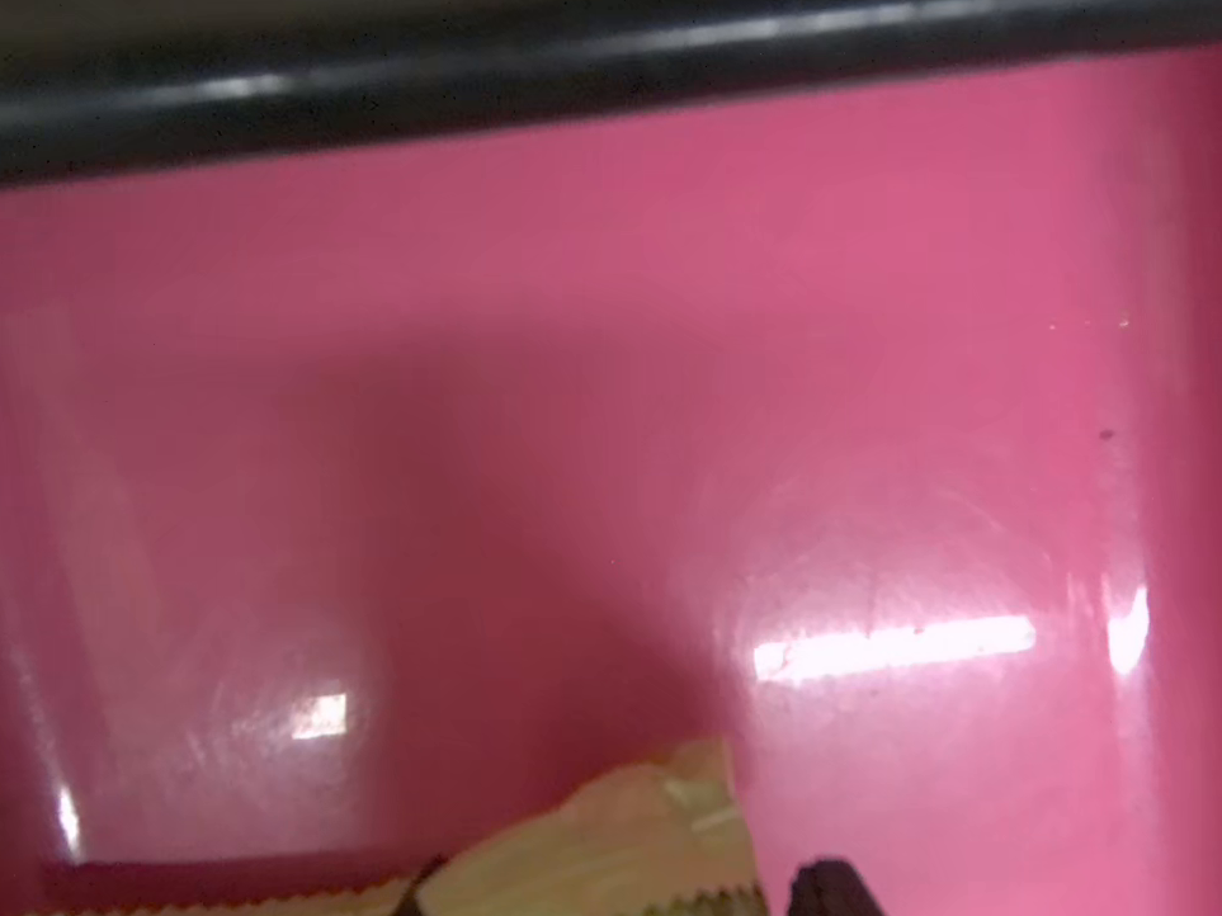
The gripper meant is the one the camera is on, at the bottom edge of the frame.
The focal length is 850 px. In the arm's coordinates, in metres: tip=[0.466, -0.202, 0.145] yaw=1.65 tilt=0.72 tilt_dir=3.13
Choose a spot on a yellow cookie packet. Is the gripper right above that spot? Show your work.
Yellow cookie packet: at (614, 840)
Spot straight below the gripper: (640, 900)
Gap right in the image: about -0.003 m
Gap up in the image: about 0.007 m
Image right, in the arm's axes = (cos(yaw), sin(yaw)) = (cos(1.65), sin(1.65)) = (-0.079, 0.997)
Image up, in the arm's axes = (-sin(yaw), cos(yaw)) = (-0.997, -0.079)
Move = gap right * image right + gap up * image up = -0.003 * (-0.079, 0.997) + 0.007 * (-0.997, -0.079) = (-0.007, -0.004) m
New position = tip + move = (0.466, -0.202) + (-0.007, -0.004) = (0.459, -0.206) m
Distance to move = sqrt((-0.007)^2 + (-0.004)^2) = 0.008 m
Lined up (within 0.02 m)? 0.008 < 0.02, so yes
